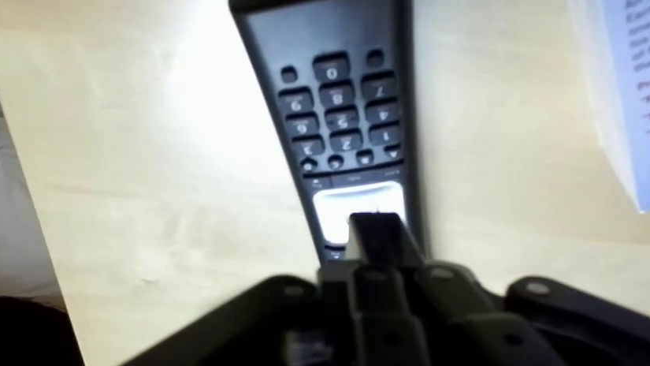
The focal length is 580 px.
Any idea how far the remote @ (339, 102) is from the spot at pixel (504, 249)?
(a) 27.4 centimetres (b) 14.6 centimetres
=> (b) 14.6 centimetres
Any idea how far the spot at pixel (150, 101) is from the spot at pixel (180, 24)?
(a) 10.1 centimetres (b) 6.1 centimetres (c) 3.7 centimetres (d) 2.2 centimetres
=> (c) 3.7 centimetres
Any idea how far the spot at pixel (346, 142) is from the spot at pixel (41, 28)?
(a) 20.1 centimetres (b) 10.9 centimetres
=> (b) 10.9 centimetres
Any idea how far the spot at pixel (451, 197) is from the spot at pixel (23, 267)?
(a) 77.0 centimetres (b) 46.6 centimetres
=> (a) 77.0 centimetres
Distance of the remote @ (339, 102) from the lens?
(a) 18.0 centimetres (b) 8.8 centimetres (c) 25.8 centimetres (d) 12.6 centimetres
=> (a) 18.0 centimetres
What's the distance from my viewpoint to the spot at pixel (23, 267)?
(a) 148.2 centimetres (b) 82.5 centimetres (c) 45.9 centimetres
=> (b) 82.5 centimetres
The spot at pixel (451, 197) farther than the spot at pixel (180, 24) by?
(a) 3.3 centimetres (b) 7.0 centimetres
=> (b) 7.0 centimetres
